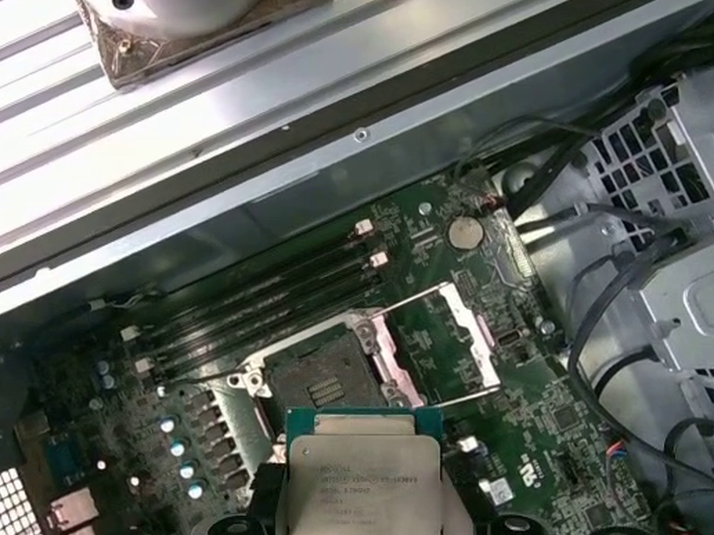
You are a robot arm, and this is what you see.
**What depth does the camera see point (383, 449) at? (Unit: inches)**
around 6.0 inches

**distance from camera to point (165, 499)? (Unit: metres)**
around 0.313 metres

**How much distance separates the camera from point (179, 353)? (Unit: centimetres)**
around 31.9 centimetres

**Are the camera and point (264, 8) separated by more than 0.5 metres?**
nope

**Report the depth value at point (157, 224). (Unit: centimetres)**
around 17.9 centimetres

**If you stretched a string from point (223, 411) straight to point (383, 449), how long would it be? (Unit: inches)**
around 7.4 inches

